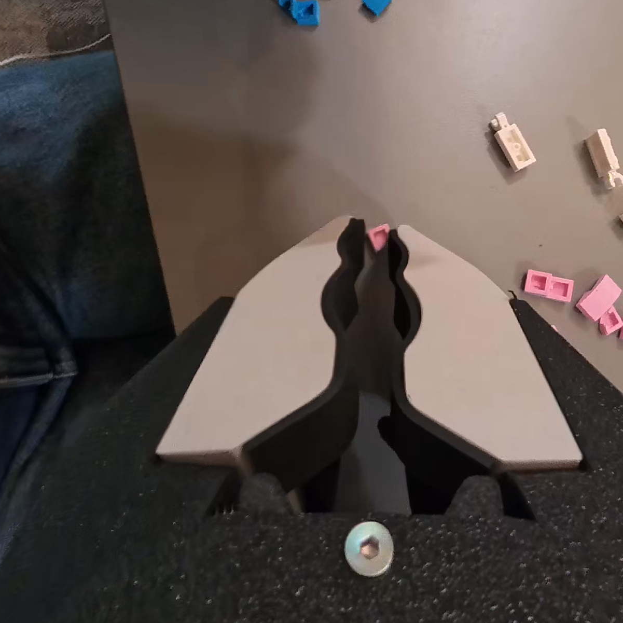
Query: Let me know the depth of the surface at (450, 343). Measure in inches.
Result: Roughly 3.2in from the viewpoint.
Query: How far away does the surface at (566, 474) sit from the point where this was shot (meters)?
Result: 0.060m.
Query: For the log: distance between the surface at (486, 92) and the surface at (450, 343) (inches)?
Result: 4.6in
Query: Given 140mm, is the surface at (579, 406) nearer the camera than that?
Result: yes
